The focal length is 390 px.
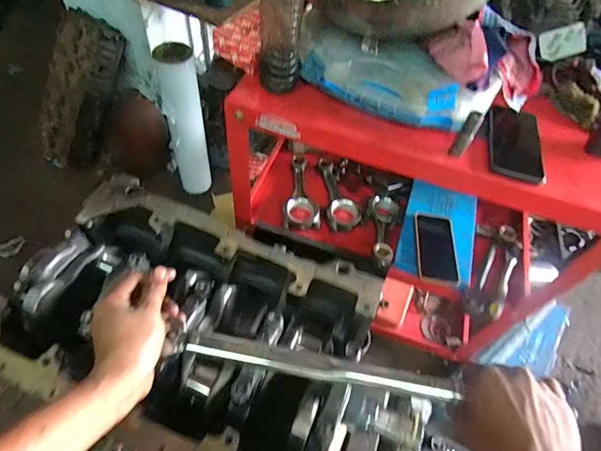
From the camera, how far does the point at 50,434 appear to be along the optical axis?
11.07 inches

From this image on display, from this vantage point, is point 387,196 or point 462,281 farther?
point 387,196

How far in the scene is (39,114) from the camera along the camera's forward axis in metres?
1.259

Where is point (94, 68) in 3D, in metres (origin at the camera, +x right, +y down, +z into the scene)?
(-0.662, -0.505, 1.239)

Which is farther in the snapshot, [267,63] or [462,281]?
[462,281]

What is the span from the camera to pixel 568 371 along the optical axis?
1147 mm

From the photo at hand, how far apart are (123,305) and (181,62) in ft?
2.710

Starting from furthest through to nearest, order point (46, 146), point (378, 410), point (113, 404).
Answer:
1. point (46, 146)
2. point (378, 410)
3. point (113, 404)

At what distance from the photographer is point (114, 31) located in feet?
3.989

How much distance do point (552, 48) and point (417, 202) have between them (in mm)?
426

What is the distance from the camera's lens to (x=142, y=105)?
4.111 ft

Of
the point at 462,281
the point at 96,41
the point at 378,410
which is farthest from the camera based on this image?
the point at 96,41

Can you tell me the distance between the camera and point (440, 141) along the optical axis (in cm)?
57.9

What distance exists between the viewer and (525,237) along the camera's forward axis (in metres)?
0.880

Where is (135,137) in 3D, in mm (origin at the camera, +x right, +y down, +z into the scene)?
(-550, -294, 1288)

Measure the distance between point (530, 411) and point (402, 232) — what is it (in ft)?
1.777

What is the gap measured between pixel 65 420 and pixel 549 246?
1476 mm

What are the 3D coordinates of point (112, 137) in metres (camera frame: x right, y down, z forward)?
(-0.635, -0.295, 1.299)

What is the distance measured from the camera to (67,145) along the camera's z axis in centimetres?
135.7

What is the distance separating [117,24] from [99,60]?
126 millimetres

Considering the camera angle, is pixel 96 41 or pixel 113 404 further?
pixel 96 41

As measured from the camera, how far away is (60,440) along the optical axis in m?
0.286

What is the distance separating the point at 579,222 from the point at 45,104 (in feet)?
4.782
